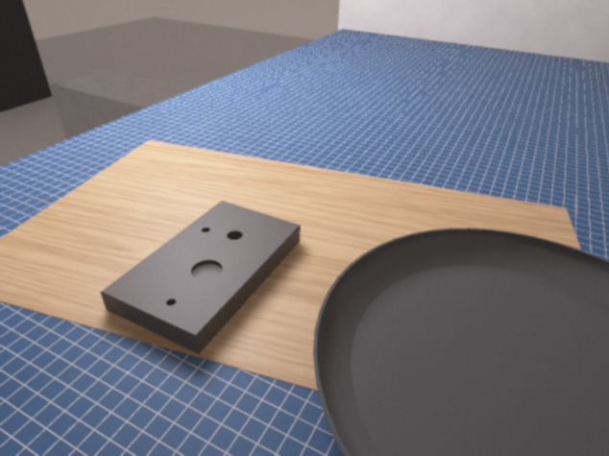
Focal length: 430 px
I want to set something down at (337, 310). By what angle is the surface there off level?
39°.
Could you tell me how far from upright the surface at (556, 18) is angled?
0°.
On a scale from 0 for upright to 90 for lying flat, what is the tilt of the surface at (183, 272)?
90°.
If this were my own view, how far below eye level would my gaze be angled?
35°.
